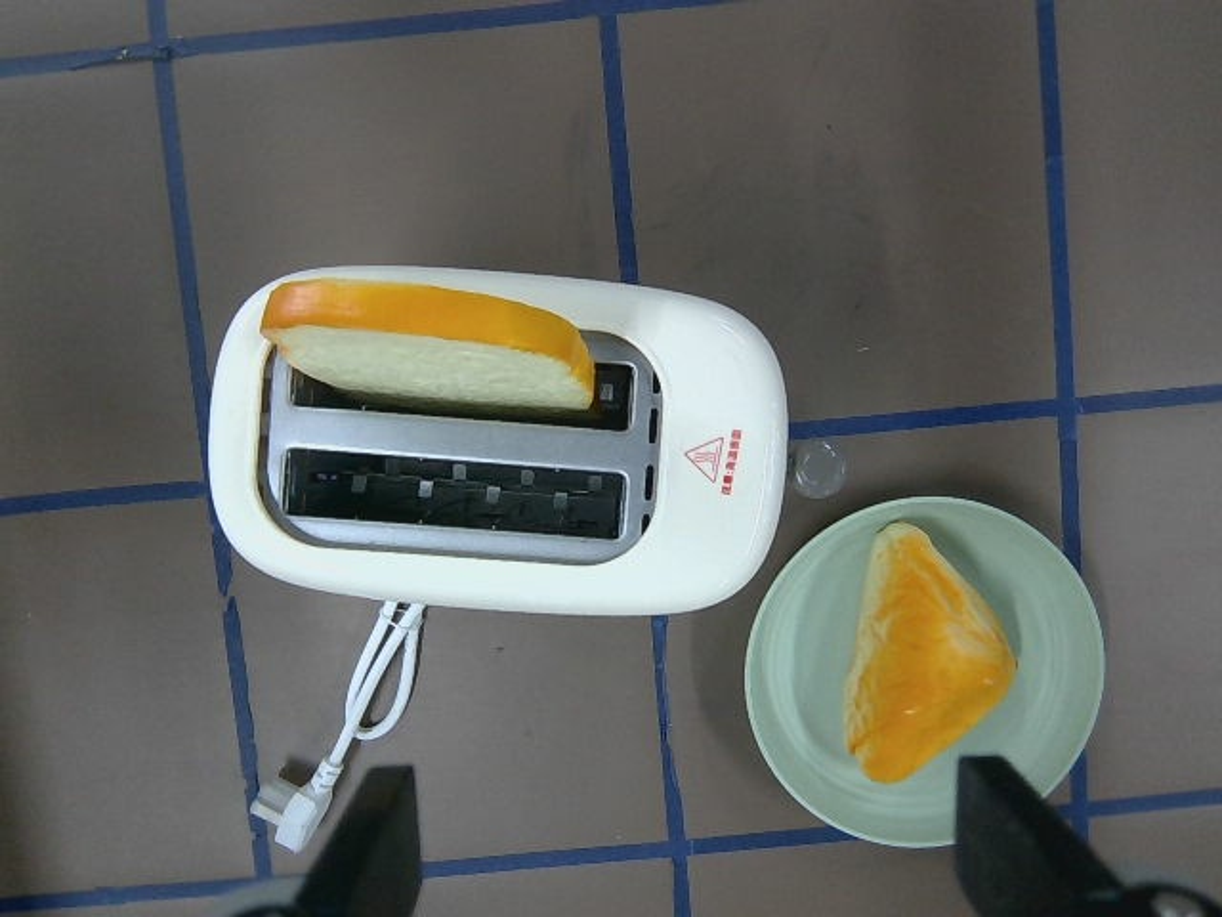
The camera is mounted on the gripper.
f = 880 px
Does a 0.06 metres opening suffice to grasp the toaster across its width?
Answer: no
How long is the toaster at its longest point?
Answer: roughly 0.217 metres
